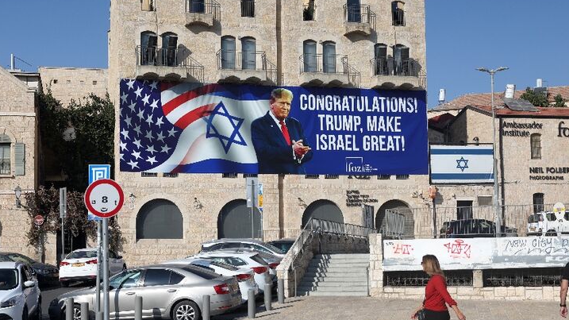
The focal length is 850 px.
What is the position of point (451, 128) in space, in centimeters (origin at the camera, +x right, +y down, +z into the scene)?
(1094, -208, 5527)

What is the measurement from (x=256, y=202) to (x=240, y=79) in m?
12.4

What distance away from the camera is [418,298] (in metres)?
24.1

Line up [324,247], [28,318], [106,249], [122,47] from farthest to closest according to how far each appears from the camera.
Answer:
[122,47] > [324,247] > [28,318] > [106,249]

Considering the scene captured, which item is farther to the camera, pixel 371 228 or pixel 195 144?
pixel 195 144

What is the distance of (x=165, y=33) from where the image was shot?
4627cm

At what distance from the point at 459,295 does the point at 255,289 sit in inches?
226

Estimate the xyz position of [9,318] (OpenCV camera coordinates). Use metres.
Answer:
(-5.68, 3.29, 17.65)

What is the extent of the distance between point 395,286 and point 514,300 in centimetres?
337

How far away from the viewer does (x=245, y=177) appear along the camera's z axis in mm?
46612

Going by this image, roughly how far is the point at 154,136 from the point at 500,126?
2014cm

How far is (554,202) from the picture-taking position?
1979 inches

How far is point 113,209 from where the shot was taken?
1375 cm

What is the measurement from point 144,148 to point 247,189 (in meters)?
11.8

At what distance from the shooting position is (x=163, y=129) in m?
45.3

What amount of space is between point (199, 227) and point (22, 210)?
9.10 meters

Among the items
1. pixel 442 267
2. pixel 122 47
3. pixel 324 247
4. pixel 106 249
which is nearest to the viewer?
pixel 106 249

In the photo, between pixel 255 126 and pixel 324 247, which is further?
pixel 255 126

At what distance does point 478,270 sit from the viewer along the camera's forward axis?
78.2 ft

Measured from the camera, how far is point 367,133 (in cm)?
4865

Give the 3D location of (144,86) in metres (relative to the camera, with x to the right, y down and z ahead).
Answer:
(-7.43, -3.93, 45.38)

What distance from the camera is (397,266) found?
24.3 m

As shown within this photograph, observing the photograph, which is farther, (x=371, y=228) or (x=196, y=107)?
(x=196, y=107)
